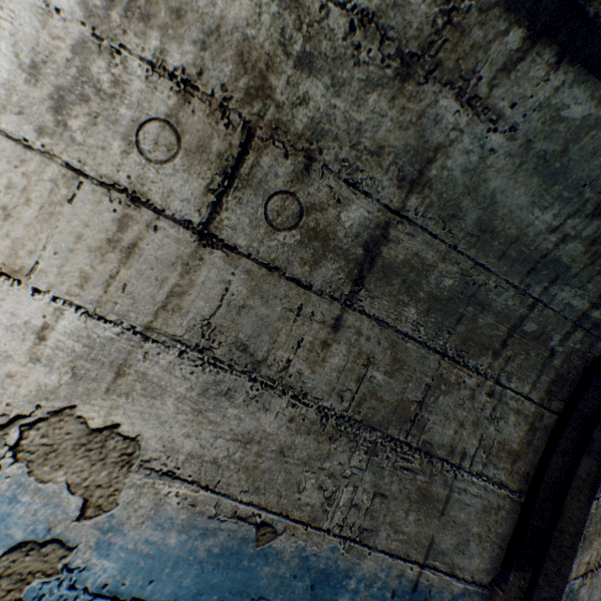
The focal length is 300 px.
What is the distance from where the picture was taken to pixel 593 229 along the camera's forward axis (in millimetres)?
918

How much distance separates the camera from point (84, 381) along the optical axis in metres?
0.82

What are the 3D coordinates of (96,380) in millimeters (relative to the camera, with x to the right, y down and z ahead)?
(-559, 220, 822)

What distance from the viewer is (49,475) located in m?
0.79

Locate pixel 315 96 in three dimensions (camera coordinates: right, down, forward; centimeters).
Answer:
(4, -54, 80)

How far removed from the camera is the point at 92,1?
731 millimetres

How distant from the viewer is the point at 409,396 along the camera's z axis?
3.35 ft

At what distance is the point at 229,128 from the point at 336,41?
339 millimetres

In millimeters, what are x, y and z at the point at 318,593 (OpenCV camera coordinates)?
(57, 917, 942)

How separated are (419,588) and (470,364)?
0.77 m

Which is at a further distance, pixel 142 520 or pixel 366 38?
pixel 142 520

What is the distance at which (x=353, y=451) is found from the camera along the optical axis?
3.21 feet

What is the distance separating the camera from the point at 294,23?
73cm

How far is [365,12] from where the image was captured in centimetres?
70

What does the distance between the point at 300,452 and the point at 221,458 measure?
24cm

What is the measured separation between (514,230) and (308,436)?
0.91 m

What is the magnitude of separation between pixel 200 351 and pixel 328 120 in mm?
746

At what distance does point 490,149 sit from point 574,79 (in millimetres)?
200

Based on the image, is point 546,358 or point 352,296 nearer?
point 352,296

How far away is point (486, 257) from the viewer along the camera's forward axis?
0.98 metres

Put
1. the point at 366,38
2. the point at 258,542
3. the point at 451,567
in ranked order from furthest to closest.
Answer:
the point at 451,567
the point at 258,542
the point at 366,38

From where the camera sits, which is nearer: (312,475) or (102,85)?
(102,85)

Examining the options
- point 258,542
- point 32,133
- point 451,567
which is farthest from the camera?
point 451,567
